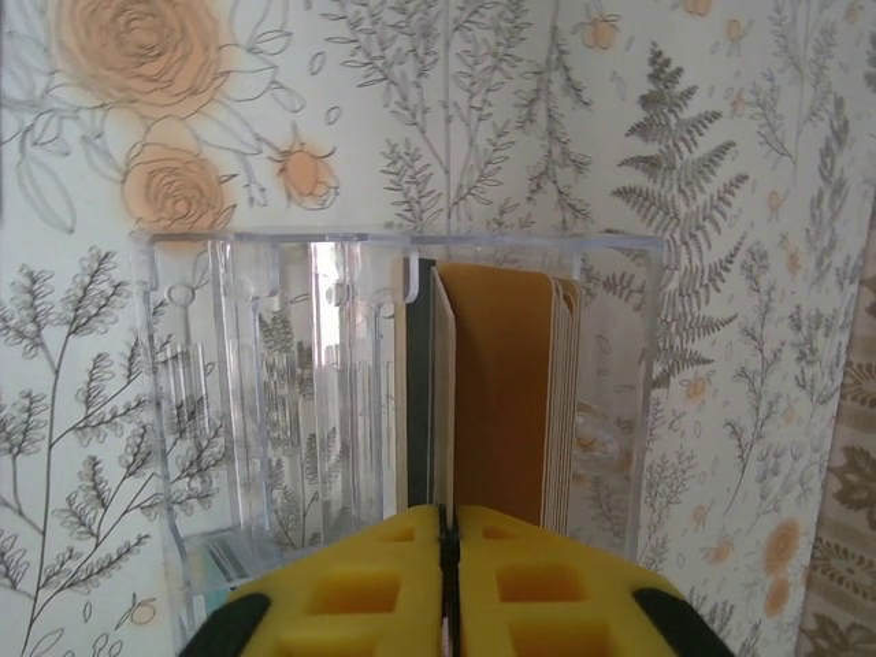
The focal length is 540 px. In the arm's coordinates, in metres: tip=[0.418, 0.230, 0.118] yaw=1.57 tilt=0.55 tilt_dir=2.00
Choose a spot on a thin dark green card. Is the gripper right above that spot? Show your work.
Thin dark green card: pixel (419, 397)
Going straight down, the gripper lands at: (297, 378)
Gap right in the image ≈ 0.010 m
Gap up in the image ≈ 0.014 m (measured parallel to the ground, though from here the point appears below the landing spot)
Image right, in the arm's axes = (cos(yaw), sin(yaw)) = (cos(1.57), sin(1.57)) = (0.001, 1.000)
Image up, in the arm's axes = (-sin(yaw), cos(yaw)) = (-1.000, 0.001)
Move = gap right * image right + gap up * image up = 0.010 * (0.001, 1.000) + 0.014 * (-1.000, 0.001) = (-0.014, 0.010) m
New position = tip + move = (0.418, 0.230) + (-0.014, 0.010) = (0.404, 0.240) m
Distance to move = sqrt((-0.014)^2 + 0.010^2) = 0.017 m
Lined up (within 0.02 m)? 0.017 < 0.02, so yes
